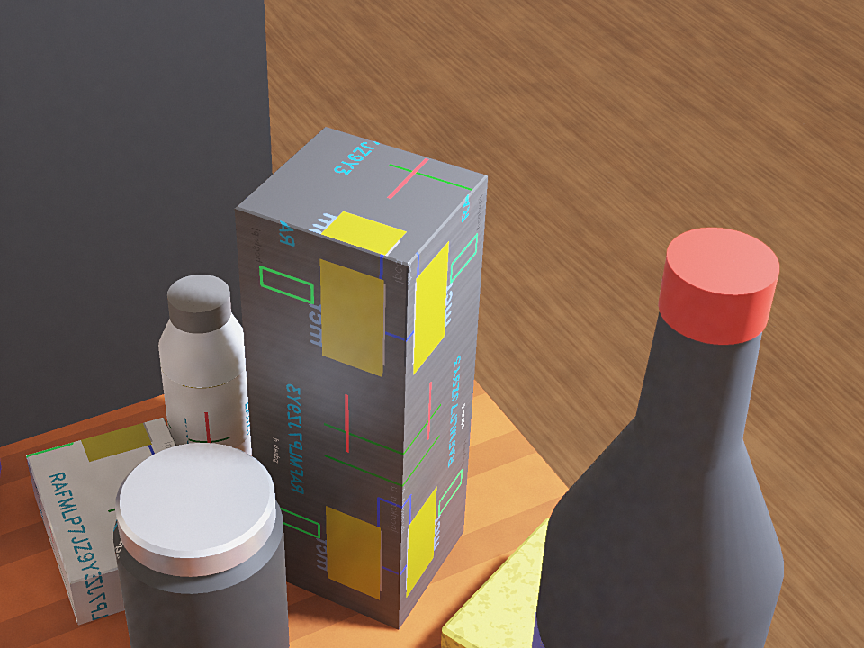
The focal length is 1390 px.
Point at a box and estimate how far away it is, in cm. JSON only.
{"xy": [363, 362], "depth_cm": 55.4}
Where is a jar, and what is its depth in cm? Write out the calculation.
Location: (202, 551)
Edge pixels: (116, 551), (284, 543)
Size in pixels = √((284 − 116)² + (551 − 543)²) = 168 px
True size ≈ 6.8 cm
Depth = focal length × true size / size in pixels = 1390 × 6.8 / 168 = 56.3 cm
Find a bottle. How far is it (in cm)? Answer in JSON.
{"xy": [204, 365], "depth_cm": 67.6}
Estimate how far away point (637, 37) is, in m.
2.824
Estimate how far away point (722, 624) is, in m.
0.416
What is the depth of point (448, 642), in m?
0.607
